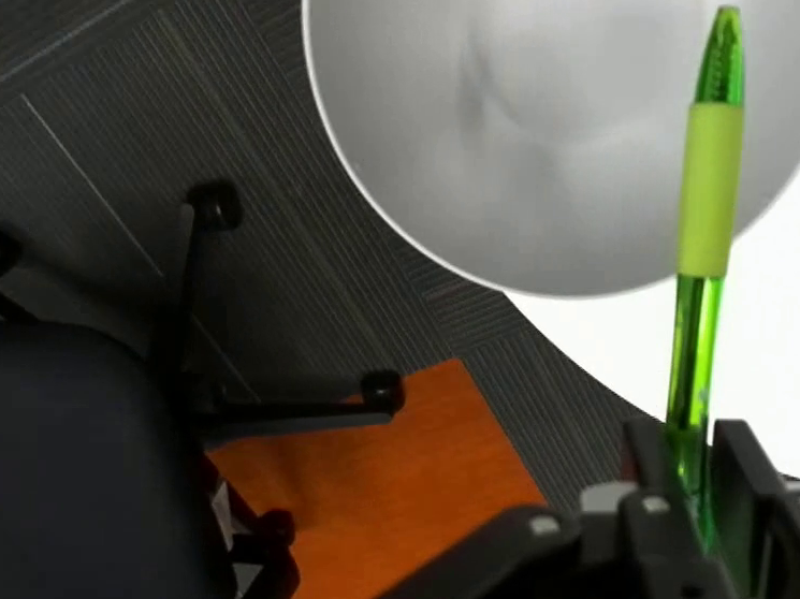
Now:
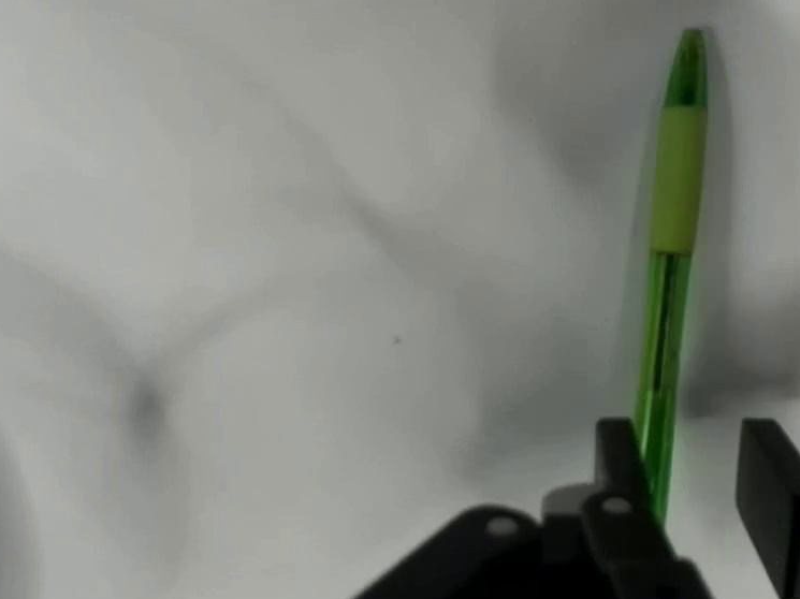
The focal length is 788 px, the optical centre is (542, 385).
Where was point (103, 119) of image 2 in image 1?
out of view
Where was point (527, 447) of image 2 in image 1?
out of view
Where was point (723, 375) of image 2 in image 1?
out of view
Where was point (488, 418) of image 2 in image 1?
out of view
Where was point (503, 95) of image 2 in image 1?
out of view
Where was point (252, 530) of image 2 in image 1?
out of view
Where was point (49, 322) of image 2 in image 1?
out of view
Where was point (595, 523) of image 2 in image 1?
on the gripper
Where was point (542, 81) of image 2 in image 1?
out of view
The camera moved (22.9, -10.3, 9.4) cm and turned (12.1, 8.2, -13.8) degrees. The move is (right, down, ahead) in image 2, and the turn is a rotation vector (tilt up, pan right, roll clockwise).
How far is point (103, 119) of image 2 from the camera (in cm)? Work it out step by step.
Same point in image 1: out of view, so can't triangulate
Depth ≈ 18.8 cm
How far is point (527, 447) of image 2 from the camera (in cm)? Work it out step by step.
Same point in image 1: out of view, so can't triangulate
Depth ≈ 20.8 cm
